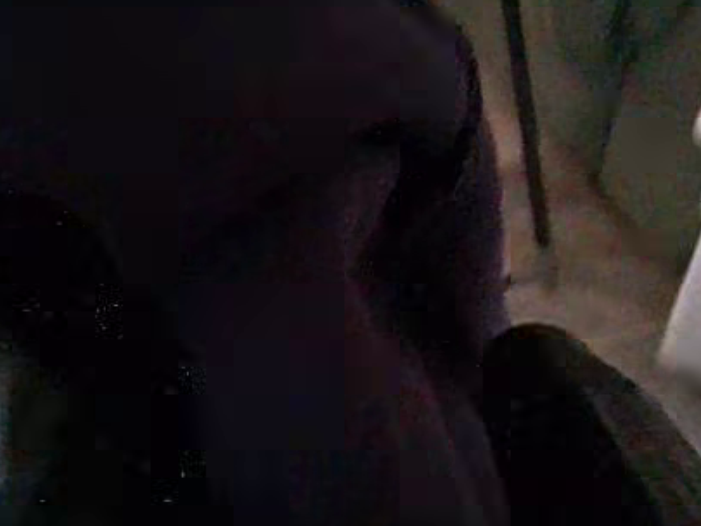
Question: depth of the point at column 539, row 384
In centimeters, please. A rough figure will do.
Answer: Estimated at 8 cm.

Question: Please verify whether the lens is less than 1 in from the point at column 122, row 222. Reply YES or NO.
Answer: NO

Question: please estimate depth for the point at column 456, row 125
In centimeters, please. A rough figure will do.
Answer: It's about 8 cm away.

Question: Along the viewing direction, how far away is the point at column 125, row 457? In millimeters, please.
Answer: Estimated at 67 mm.

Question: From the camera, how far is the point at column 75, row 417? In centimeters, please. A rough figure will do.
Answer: Around 7 cm.

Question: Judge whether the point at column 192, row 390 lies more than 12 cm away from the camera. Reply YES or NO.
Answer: NO

